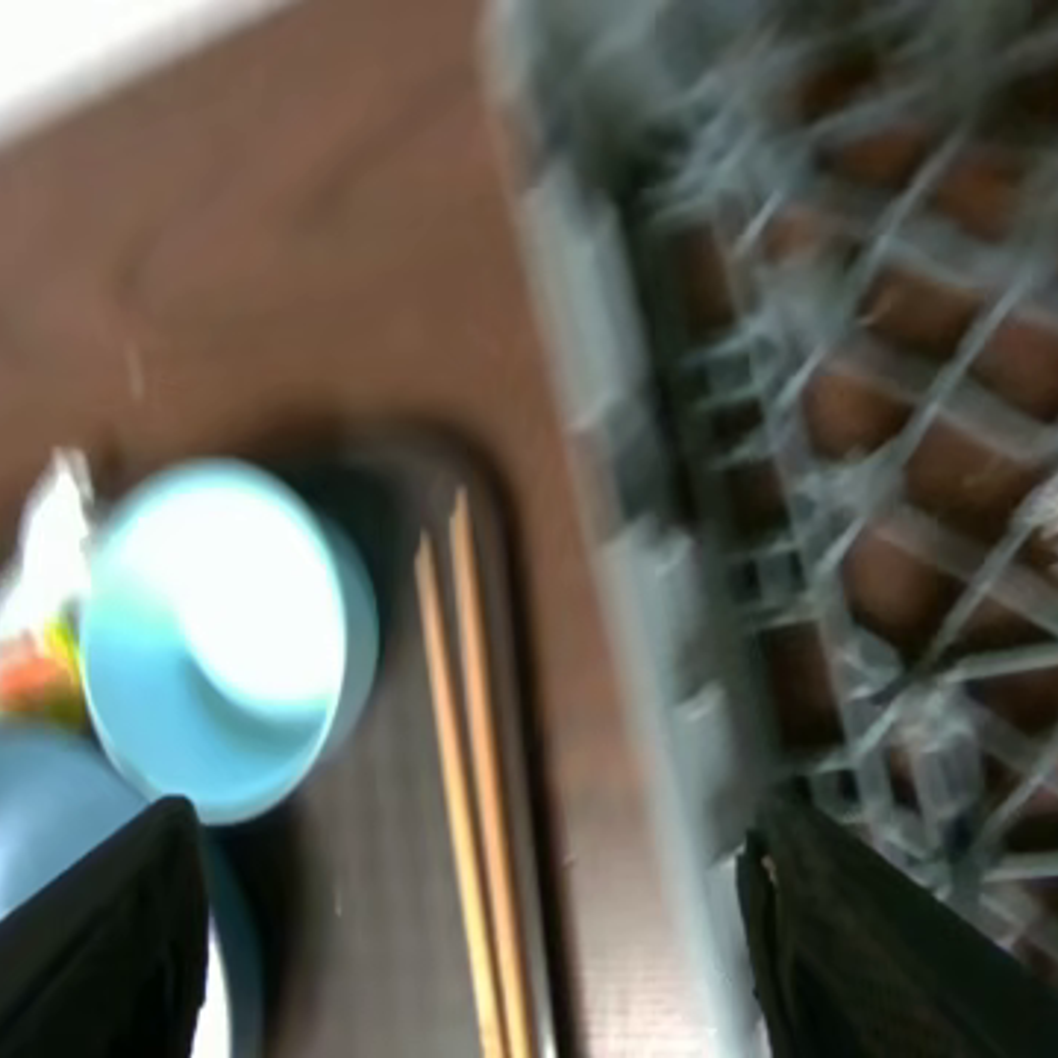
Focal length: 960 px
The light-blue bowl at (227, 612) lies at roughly 39 cm from the camera.
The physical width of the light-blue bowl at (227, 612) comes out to 12 cm.
